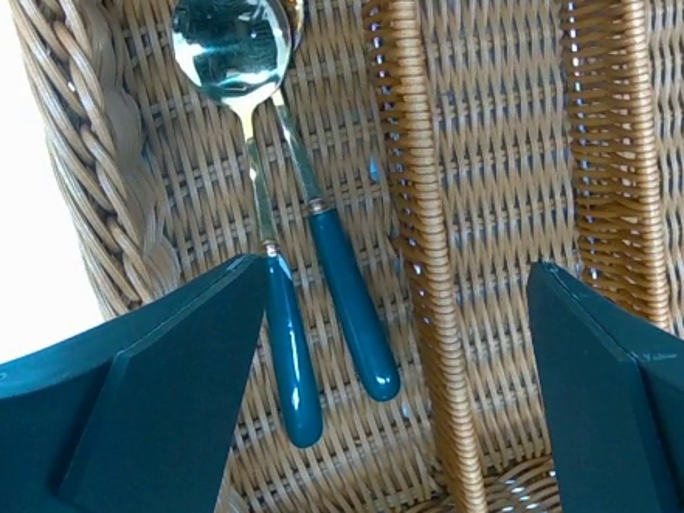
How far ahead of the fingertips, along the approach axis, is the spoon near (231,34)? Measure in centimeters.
8.2 cm in the pointing direction.

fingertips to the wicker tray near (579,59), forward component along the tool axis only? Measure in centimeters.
Looks like 12.5 cm.

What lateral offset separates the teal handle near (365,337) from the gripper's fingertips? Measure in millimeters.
Roughly 14 mm left for the teal handle near (365,337).

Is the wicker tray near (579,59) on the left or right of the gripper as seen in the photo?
Right, that's it.

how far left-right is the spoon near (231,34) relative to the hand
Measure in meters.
Roughly 0.053 m left.

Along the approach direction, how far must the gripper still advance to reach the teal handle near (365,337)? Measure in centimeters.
I'd say 2.9 cm.

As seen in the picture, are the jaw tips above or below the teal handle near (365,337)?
The jaw tips appear above the teal handle near (365,337) in the picture.

